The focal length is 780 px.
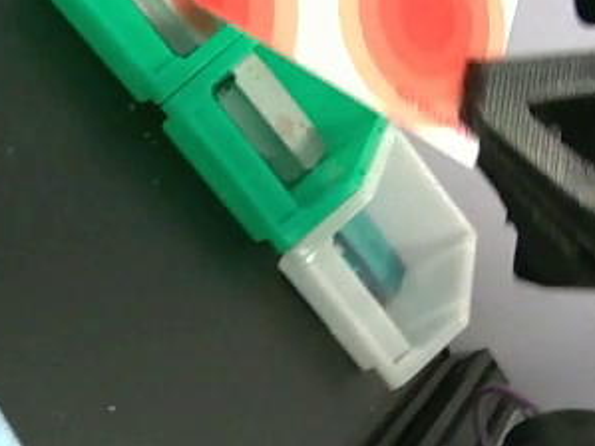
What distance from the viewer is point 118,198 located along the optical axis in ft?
1.43

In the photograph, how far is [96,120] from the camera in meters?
0.46

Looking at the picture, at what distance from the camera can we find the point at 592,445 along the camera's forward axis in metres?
0.41

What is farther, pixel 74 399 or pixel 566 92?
pixel 74 399

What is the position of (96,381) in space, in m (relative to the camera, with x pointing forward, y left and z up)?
(0.351, 0.093, -0.073)

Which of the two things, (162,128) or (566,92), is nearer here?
(566,92)

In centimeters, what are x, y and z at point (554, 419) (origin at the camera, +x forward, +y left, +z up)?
(42.7, -13.8, -10.6)

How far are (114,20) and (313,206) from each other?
6.50 inches

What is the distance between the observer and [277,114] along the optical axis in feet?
1.95

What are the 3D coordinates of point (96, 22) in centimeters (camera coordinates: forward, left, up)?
(46.4, 12.0, 11.9)

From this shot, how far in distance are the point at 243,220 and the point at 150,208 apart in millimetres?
75

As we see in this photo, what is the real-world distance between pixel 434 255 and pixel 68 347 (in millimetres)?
364

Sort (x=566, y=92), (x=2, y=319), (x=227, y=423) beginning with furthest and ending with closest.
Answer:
1. (x=227, y=423)
2. (x=2, y=319)
3. (x=566, y=92)

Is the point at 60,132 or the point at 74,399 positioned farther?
the point at 60,132

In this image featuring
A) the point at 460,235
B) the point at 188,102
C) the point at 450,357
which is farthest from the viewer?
the point at 450,357

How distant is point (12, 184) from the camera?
37.6cm

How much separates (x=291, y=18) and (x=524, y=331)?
635 mm

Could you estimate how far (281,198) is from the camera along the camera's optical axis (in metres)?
0.49

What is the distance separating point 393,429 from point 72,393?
27.7 cm

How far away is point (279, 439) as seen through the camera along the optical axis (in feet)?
1.43

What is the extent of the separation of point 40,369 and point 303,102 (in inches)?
13.99

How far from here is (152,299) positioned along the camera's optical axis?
0.41 m

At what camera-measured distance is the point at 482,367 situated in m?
0.72
